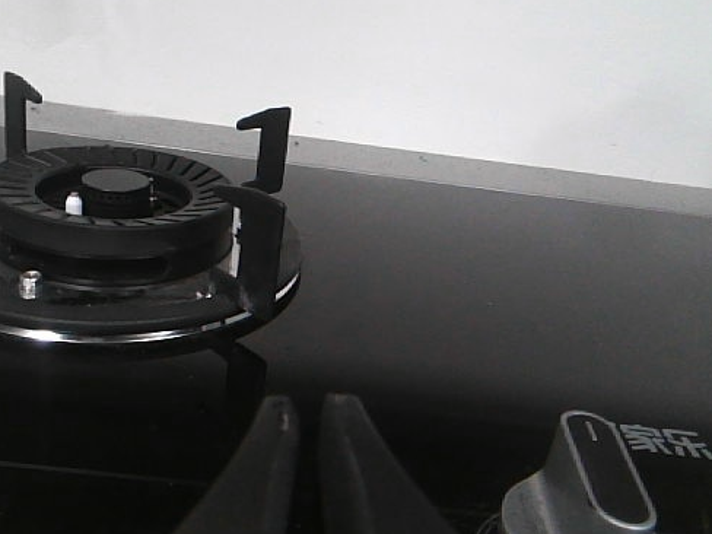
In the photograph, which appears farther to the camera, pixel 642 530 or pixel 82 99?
pixel 82 99

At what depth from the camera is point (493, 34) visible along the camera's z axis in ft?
1.827

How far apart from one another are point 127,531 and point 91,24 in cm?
45.2

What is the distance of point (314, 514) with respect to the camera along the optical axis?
20.7cm

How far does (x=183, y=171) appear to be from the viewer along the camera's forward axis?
35.5 centimetres

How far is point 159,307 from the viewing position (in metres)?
0.272

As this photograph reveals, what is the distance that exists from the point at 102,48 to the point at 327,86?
17.6 cm

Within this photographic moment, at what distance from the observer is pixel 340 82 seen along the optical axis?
0.565 metres

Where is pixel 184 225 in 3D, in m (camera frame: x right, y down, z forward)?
(-0.070, -0.017, 0.291)

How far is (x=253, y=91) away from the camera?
0.563 metres

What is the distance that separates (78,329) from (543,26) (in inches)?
17.29

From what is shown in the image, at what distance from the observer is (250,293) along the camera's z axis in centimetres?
28.2

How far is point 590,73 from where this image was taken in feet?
1.888

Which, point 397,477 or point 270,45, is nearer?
point 397,477

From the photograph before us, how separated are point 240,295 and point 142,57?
1.105ft

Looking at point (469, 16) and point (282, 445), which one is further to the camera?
point (469, 16)

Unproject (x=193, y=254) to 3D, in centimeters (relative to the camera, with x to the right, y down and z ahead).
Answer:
(-6.9, -0.5, 30.1)

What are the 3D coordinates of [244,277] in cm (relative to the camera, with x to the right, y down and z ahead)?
(-4.4, 0.4, 28.1)

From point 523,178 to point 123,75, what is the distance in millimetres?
323

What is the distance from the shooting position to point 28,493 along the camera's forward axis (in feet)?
0.635

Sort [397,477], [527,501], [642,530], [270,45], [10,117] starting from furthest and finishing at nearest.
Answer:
[270,45]
[10,117]
[527,501]
[642,530]
[397,477]

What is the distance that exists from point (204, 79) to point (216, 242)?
0.286 metres

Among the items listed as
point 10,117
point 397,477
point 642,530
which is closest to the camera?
point 397,477
